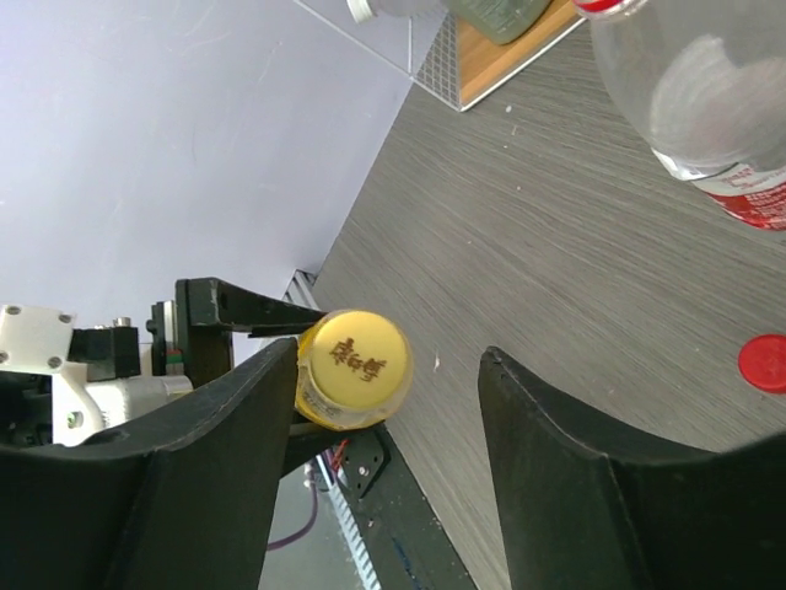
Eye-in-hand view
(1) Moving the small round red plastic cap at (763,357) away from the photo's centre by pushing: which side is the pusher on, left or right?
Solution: Left
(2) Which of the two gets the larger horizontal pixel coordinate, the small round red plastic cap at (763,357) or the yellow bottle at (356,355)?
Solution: The small round red plastic cap
